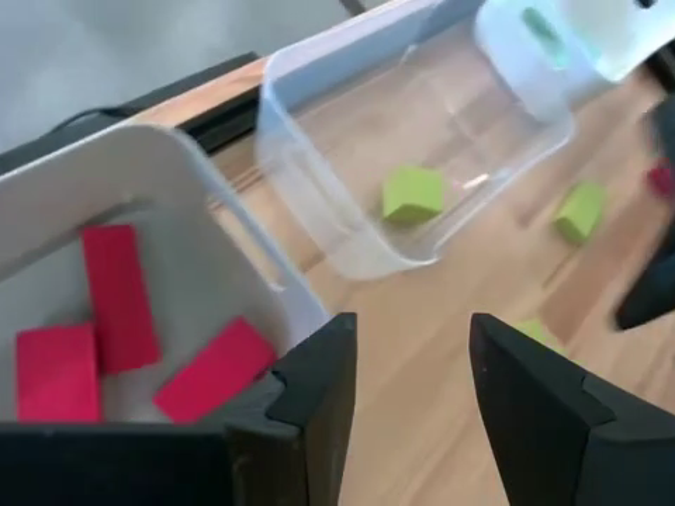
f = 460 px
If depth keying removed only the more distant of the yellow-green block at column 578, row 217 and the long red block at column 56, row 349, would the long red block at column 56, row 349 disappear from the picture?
No.
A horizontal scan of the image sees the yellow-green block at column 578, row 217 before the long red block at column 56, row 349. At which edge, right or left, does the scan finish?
Left.
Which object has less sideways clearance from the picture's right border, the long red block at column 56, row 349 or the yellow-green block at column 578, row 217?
The yellow-green block.
